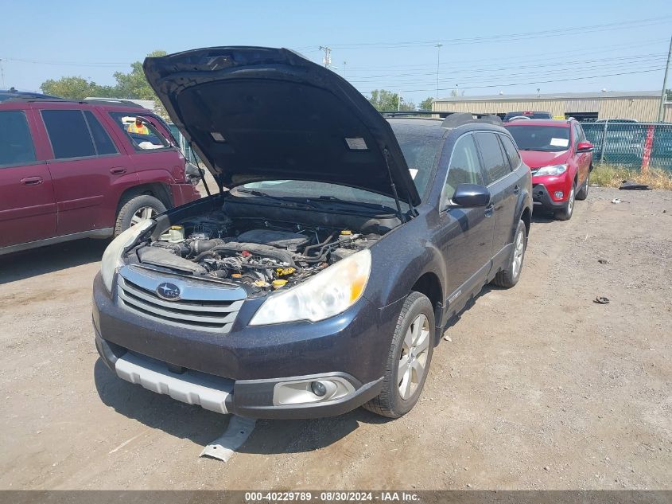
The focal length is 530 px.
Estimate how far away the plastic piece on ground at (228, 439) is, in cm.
307.4
